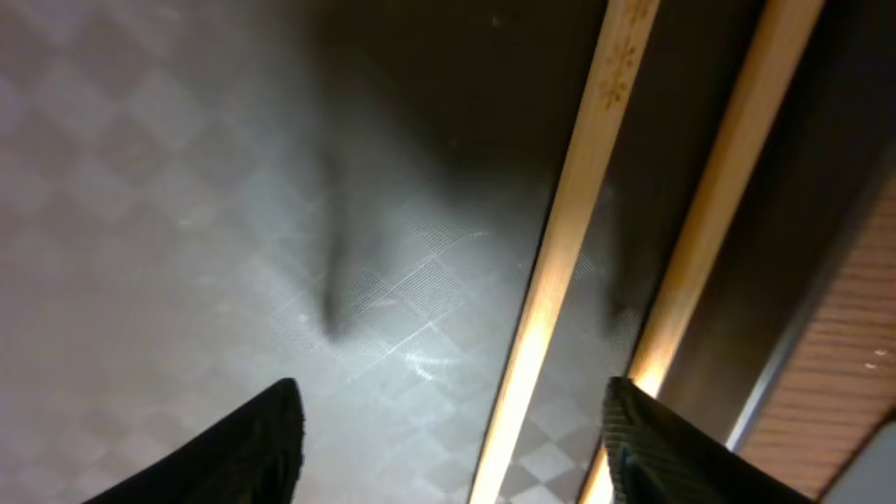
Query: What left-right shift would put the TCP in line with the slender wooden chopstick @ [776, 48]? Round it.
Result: Right by 6 centimetres
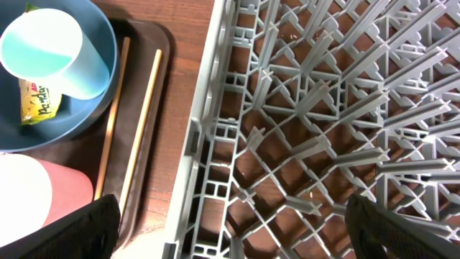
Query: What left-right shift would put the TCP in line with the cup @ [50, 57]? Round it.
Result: Left by 20 centimetres
